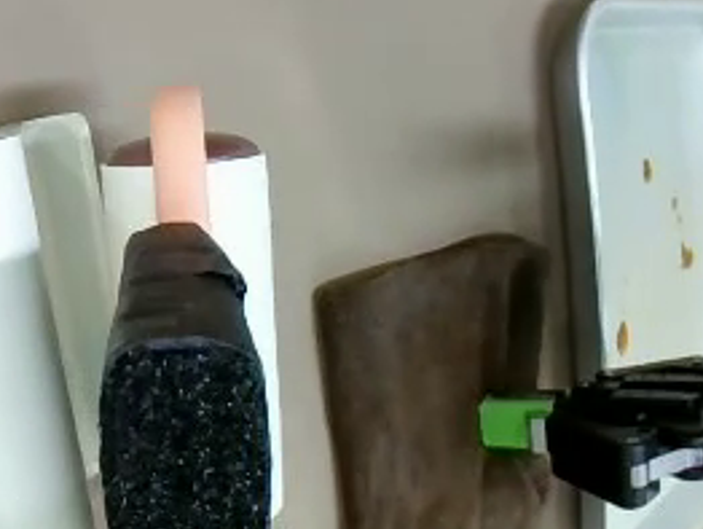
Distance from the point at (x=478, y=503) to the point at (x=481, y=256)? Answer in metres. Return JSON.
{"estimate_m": 0.114}
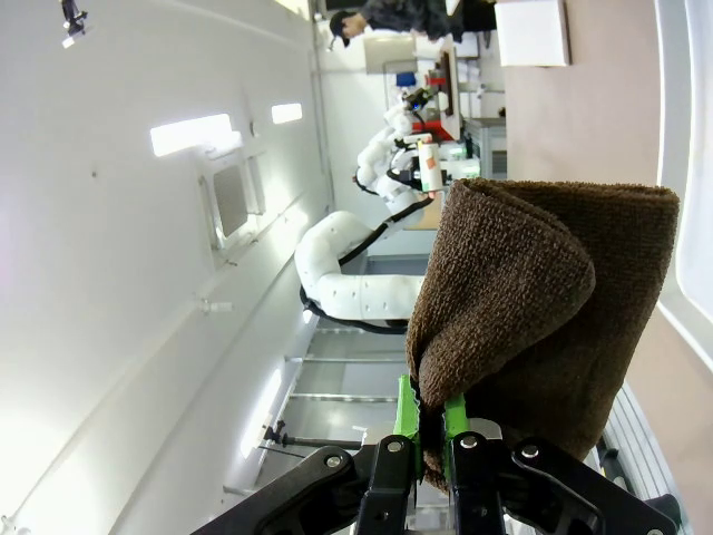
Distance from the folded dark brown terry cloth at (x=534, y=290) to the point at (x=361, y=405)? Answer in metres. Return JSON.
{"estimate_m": 3.907}
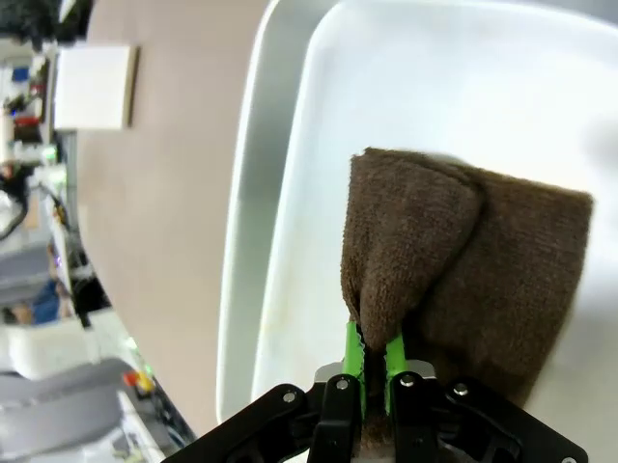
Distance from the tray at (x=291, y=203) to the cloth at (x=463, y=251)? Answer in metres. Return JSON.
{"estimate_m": 0.108}
